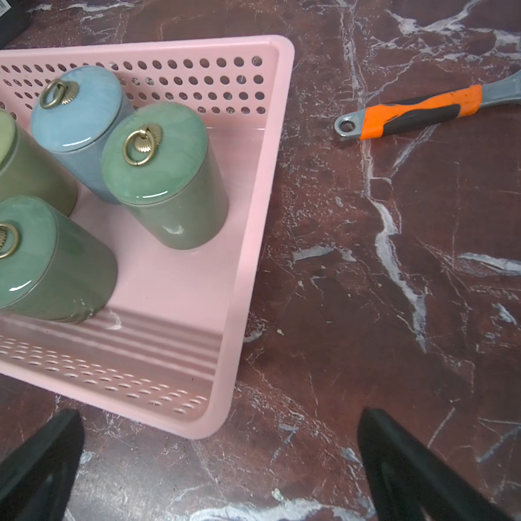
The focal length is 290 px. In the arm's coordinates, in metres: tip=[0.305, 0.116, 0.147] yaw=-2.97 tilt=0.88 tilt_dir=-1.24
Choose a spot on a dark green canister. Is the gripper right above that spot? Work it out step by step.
Dark green canister: at (160, 172)
Spot straight below the gripper: (254, 404)
Offset right in the image ≈ -0.048 m
Offset up in the image ≈ 0.130 m
Image right, in the arm's axes = (cos(yaw), sin(yaw)) = (cos(-2.97), sin(-2.97)) = (-0.985, -0.171)
Image up, in the arm's axes = (-sin(yaw), cos(yaw)) = (0.171, -0.985)
Move = offset right · image right + offset up · image up = -0.048 · (-0.985, -0.171) + 0.130 · (0.171, -0.985) = (0.070, -0.120) m
New position = tip + move = (0.305, 0.116) + (0.070, -0.120) = (0.375, -0.004) m
Distance to move = √(0.070² + (-0.120)²) = 0.139 m
Lined up (within 0.02 m)? 0.139 ≥ 0.02, so no
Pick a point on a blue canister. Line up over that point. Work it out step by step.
Blue canister: at (82, 105)
Spot straight below the gripper: (254, 404)
Offset right in the image ≈ -0.116 m
Offset up in the image ≈ 0.194 m
Image right, in the arm's axes = (cos(yaw), sin(yaw)) = (cos(-2.97), sin(-2.97)) = (-0.985, -0.171)
Image up, in the arm's axes = (-sin(yaw), cos(yaw)) = (0.171, -0.985)
Move = offset right · image right + offset up · image up = -0.116 · (-0.985, -0.171) + 0.194 · (0.171, -0.985) = (0.147, -0.171) m
New position = tip + move = (0.305, 0.116) + (0.147, -0.171) = (0.452, -0.055) m
Distance to move = √(0.147² + (-0.171)²) = 0.225 m
Lined up before the move (within 0.02 m)? 0.225 ≥ 0.02, so no
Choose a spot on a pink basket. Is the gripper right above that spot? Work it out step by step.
Pink basket: at (146, 362)
Spot straight below the gripper: (254, 404)
Offset right in the image ≈ -0.089 m
Offset up in the image ≈ 0.029 m
Image right, in the arm's axes = (cos(yaw), sin(yaw)) = (cos(-2.97), sin(-2.97)) = (-0.985, -0.171)
Image up, in the arm's axes = (-sin(yaw), cos(yaw)) = (0.171, -0.985)
Move = offset right · image right + offset up · image up = -0.089 · (-0.985, -0.171) + 0.029 · (0.171, -0.985) = (0.093, -0.013) m
New position = tip + move = (0.305, 0.116) + (0.093, -0.013) = (0.398, 0.103) m
Distance to move = √(0.093² + (-0.013)²) = 0.094 m
Lined up (within 0.02 m)? 0.094 ≥ 0.02, so no
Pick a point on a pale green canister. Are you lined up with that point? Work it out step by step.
Pale green canister: at (36, 268)
Spot straight below the gripper: (254, 404)
Offset right in the image ≈ -0.134 m
Offset up in the image ≈ 0.077 m
Image right, in the arm's axes = (cos(yaw), sin(yaw)) = (cos(-2.97), sin(-2.97)) = (-0.985, -0.171)
Image up, in the arm's axes = (-sin(yaw), cos(yaw)) = (0.171, -0.985)
Move = offset right · image right + offset up · image up = -0.134 · (-0.985, -0.171) + 0.077 · (0.171, -0.985) = (0.145, -0.053) m
New position = tip + move = (0.305, 0.116) + (0.145, -0.053) = (0.450, 0.063) m
Distance to move = √(0.145² + (-0.053)²) = 0.154 m
Lined up (within 0.02 m)? 0.154 ≥ 0.02, so no
